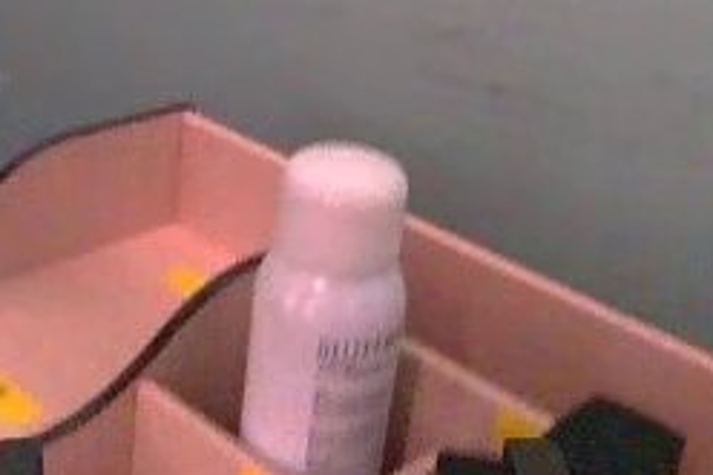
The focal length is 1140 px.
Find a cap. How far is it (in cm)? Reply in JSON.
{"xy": [346, 188], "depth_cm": 30.3}
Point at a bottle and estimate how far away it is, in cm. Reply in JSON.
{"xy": [326, 289], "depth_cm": 31.0}
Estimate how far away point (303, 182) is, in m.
0.31
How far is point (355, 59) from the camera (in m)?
0.52
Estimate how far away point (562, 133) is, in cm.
45.9
